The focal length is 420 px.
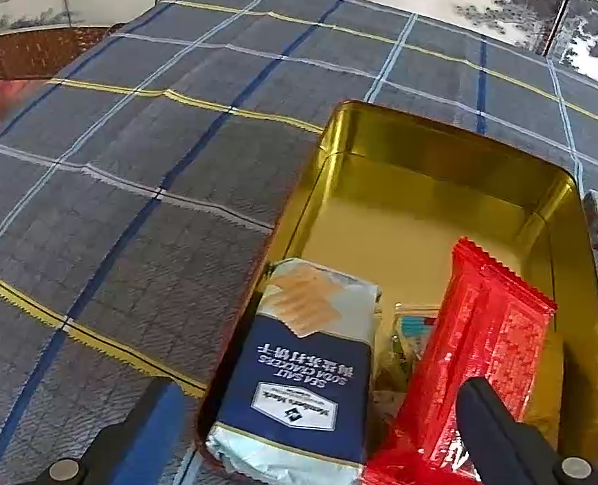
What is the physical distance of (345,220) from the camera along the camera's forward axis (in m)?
0.272

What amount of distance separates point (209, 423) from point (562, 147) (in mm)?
399

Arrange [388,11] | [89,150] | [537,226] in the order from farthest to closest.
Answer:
[388,11], [89,150], [537,226]

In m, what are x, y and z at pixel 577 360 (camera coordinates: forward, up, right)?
(0.188, -0.062, 0.152)

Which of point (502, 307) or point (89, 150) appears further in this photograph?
point (89, 150)

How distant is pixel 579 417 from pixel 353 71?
0.361 metres

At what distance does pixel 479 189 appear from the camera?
0.964 ft

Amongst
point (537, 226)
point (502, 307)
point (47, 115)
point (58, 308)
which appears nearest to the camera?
point (502, 307)

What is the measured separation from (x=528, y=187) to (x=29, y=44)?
5.795 feet

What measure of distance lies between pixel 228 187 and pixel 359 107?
10.4 centimetres

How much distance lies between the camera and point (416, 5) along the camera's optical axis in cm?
91.9

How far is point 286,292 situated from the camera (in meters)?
0.198

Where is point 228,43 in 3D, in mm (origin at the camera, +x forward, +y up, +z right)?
(428, 220, -79)

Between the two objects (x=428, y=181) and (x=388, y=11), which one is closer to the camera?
(x=428, y=181)

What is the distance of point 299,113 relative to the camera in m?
0.346

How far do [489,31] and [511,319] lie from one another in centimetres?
99.4

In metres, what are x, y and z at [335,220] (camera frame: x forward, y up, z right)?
(0.271, 0.014, 0.024)

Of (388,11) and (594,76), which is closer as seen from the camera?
(388,11)

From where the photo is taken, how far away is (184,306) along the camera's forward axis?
22.8 centimetres

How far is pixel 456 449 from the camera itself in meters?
0.130

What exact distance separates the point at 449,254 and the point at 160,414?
0.215 metres

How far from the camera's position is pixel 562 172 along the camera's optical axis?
251 millimetres

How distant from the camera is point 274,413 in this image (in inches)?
5.43
